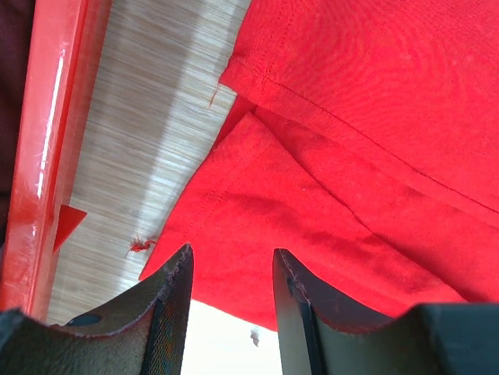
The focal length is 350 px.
the red cloth at [369, 155] depth along approach from the fingertips:
2.6 in.
the red cloth at [369, 155] lateral offset from jaws:
Right by 2.9 in.
